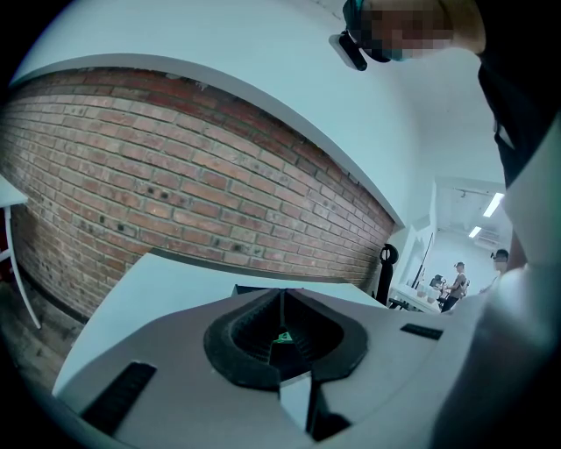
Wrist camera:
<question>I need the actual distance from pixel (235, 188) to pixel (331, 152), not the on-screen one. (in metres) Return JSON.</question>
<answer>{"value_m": 0.476}</answer>
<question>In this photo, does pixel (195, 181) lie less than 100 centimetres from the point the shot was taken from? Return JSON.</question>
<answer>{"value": true}</answer>
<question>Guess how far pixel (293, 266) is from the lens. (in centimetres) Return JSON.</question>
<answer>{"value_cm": 70.6}</answer>
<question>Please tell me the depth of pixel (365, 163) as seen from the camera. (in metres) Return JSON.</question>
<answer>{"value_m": 0.602}</answer>
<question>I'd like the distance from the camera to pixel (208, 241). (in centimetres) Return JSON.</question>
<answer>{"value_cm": 49.3}</answer>
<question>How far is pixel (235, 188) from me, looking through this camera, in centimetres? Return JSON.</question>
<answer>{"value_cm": 50.0}</answer>
